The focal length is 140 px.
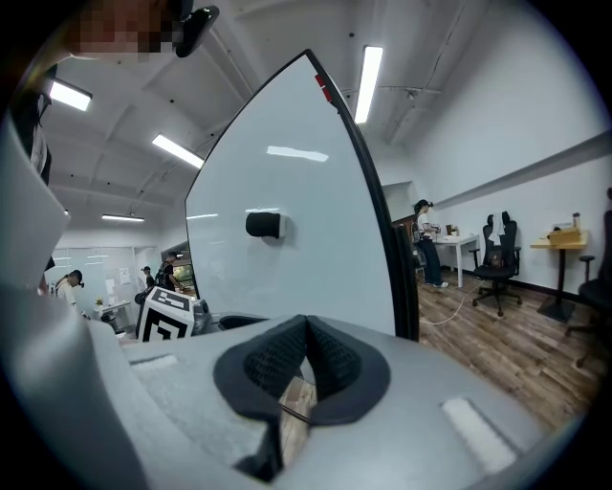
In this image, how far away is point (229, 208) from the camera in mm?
475

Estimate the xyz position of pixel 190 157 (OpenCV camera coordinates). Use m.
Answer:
(-1.776, -1.336, 1.636)

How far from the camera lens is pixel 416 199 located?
2.755 meters

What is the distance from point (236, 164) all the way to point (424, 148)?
3514mm

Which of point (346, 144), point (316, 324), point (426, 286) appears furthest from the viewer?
point (426, 286)

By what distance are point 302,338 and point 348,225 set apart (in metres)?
0.199

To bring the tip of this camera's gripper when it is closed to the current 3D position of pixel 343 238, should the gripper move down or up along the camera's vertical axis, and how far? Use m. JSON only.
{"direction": "up", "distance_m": 0.065}

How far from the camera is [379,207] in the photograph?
0.698 feet

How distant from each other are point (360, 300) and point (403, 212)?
3547 millimetres

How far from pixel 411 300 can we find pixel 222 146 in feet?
2.603

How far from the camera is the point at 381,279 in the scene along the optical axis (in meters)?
0.224

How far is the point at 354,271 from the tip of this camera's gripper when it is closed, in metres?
0.170

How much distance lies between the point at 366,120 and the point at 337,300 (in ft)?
11.308

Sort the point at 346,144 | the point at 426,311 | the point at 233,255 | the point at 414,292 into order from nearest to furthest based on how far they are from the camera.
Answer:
the point at 414,292 < the point at 346,144 < the point at 233,255 < the point at 426,311

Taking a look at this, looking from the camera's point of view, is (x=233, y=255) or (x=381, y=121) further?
(x=381, y=121)

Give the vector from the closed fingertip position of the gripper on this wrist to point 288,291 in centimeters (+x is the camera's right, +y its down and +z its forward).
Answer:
(-4.1, 6.1, 23.9)

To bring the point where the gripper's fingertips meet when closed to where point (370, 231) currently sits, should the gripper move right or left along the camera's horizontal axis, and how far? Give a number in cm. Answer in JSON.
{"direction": "right", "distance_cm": 11.2}

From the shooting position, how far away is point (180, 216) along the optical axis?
3135 millimetres

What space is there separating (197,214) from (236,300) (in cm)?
56.7

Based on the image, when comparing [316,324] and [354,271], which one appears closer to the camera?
[316,324]

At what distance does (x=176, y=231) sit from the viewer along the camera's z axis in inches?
125.18

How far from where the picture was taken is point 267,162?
34.5 cm

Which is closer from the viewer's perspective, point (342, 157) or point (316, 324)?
point (316, 324)

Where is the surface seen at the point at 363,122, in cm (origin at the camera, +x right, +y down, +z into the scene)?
(114.9, -249.8, 231.7)

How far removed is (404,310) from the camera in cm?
19.8

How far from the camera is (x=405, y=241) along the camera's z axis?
0.188 m

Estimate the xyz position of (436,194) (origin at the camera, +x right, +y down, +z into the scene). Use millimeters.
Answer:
(2589, -1014, 2239)
